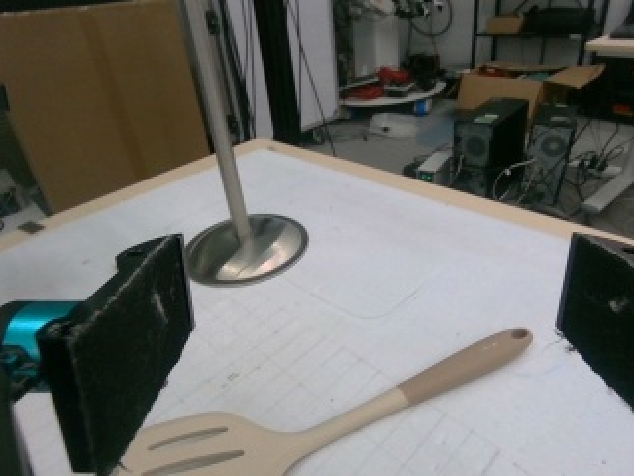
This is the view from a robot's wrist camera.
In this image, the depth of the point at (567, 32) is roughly 266.3 cm.
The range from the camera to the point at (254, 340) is 37.5 cm.
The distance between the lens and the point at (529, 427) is 27.8 cm.
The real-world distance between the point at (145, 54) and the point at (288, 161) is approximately 149.2 cm.
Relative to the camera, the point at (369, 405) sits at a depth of 29.7 cm.
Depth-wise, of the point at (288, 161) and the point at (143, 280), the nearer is the point at (143, 280).
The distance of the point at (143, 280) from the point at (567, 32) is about 331.9 cm.
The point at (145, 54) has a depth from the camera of 187.2 cm.
